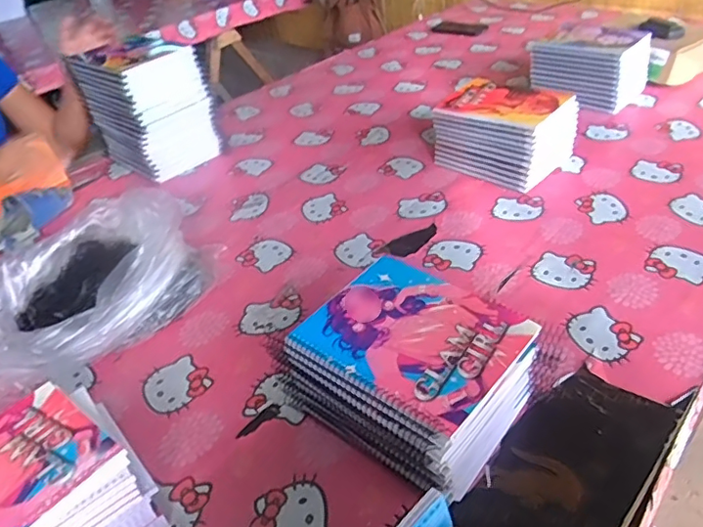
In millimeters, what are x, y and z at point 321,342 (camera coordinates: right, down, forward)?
(-27, 75, 534)

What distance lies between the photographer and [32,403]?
0.580 meters

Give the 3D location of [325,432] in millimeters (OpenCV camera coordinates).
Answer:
(-26, 181, 602)

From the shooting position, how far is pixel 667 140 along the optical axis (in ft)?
3.298

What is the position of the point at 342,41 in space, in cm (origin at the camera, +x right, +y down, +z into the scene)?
(-3.5, -103.2, 257.5)

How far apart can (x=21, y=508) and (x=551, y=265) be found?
64.4 centimetres

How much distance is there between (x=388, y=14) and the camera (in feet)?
8.011

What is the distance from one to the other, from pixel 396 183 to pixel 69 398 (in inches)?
24.47

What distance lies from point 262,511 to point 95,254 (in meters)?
0.455

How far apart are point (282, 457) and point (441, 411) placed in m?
0.221

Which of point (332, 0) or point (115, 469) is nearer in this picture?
point (115, 469)

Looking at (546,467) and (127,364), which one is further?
(127,364)

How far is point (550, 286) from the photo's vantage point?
0.727m

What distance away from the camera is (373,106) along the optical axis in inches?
52.16

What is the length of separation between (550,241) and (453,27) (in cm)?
129.6

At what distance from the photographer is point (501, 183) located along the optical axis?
37.39 inches

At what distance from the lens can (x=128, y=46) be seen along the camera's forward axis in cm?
117.4

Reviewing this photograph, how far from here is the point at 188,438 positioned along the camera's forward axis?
0.637 m

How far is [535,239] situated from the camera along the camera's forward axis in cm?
81.9

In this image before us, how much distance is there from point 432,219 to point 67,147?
3.123 feet

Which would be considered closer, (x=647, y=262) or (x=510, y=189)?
(x=647, y=262)

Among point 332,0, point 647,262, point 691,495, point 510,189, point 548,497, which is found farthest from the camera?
point 332,0

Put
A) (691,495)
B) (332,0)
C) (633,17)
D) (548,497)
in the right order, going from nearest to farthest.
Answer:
(548,497), (691,495), (633,17), (332,0)
